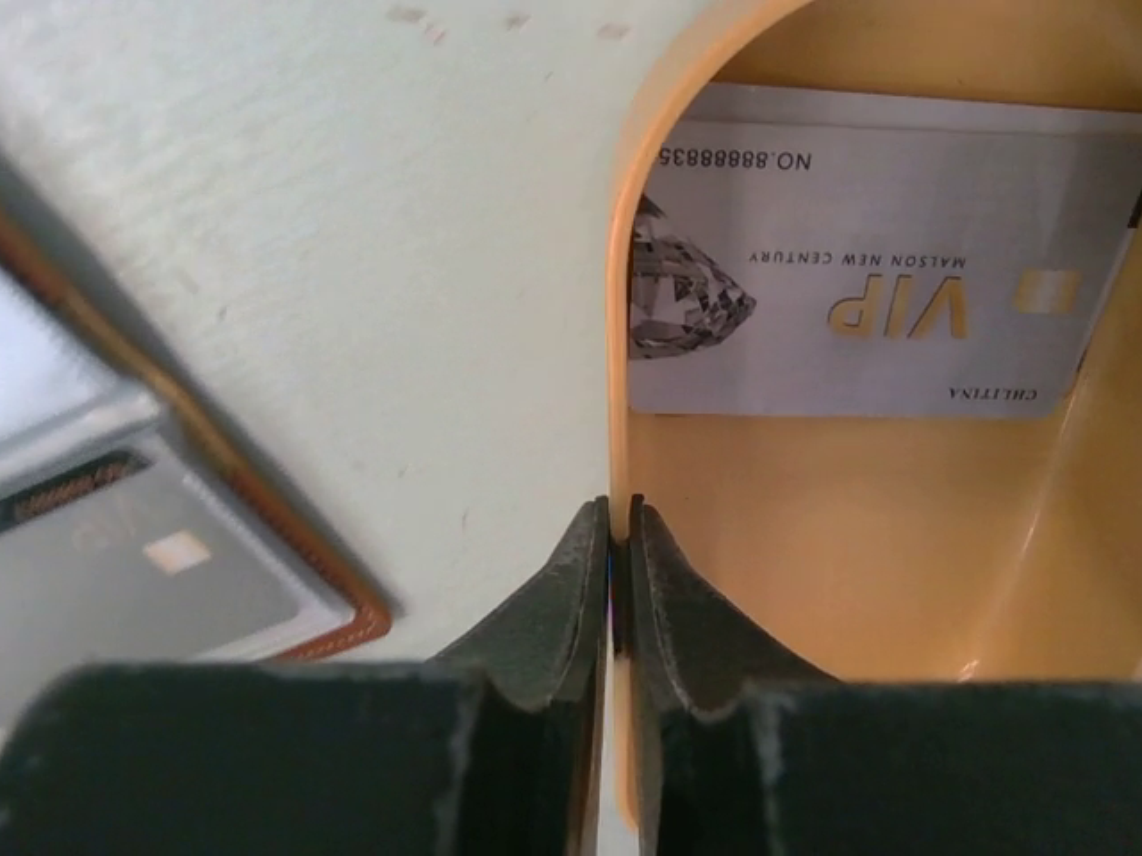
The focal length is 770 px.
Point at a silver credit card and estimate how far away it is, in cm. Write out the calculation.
Position in the image: (880, 268)
Edges: (890, 417), (910, 98)
Size in the image = sqrt((910 - 890)^2 + (417 - 98)^2) = 320 px
True size ≈ 6.2 cm
Depth = focal length * true size / size in the image = 770 * 6.2 / 320 = 14.9 cm
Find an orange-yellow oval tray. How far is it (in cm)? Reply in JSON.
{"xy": [1005, 535], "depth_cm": 18.2}
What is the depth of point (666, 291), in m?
0.140
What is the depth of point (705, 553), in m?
0.181
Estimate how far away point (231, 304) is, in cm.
14.0
